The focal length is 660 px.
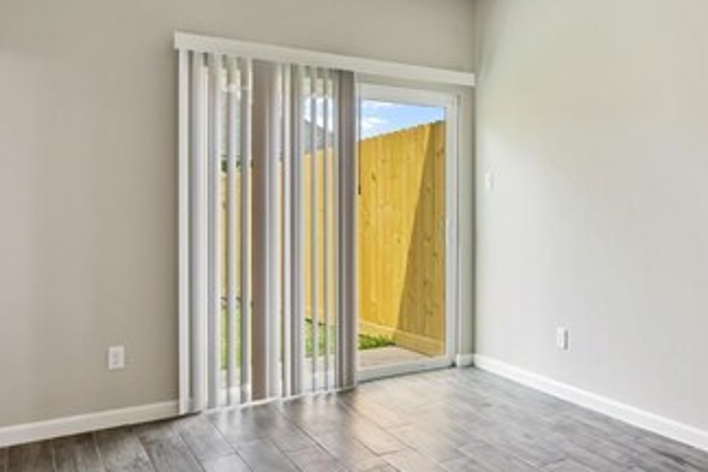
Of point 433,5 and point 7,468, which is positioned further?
point 433,5

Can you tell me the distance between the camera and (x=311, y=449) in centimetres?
340

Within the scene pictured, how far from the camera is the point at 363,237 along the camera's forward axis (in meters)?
5.90

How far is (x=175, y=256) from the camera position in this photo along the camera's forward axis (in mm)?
3980

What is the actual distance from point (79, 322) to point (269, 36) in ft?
6.42

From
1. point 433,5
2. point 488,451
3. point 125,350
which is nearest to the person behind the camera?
point 488,451

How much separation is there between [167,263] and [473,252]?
2116 mm

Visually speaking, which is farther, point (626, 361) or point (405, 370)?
point (405, 370)

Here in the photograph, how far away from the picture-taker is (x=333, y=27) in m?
4.37

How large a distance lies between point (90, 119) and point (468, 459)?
8.69 feet

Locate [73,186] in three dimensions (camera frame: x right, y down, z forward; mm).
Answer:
(-1433, -262, 3780)

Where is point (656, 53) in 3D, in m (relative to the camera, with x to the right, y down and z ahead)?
(1.62, -0.98, 3.30)

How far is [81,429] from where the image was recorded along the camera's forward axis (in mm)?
3814

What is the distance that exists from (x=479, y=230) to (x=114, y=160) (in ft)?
7.96

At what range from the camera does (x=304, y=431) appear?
12.0ft

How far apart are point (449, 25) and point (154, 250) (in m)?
2.55

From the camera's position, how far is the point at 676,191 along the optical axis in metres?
3.20

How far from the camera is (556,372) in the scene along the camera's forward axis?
4.07 meters

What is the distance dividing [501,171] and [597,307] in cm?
128

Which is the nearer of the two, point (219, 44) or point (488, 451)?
point (488, 451)

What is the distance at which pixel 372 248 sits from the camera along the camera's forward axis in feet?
19.0

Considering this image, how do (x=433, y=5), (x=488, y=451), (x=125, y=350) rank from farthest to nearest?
1. (x=433, y=5)
2. (x=125, y=350)
3. (x=488, y=451)

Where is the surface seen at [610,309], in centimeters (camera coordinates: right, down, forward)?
(148, 42, 362)
